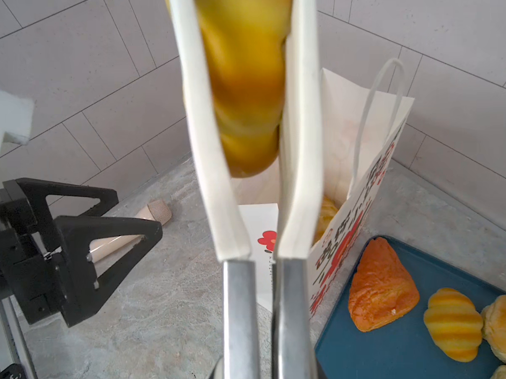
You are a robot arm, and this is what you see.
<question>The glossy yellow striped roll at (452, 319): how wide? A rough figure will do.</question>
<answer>Approx. 7 centimeters.</answer>
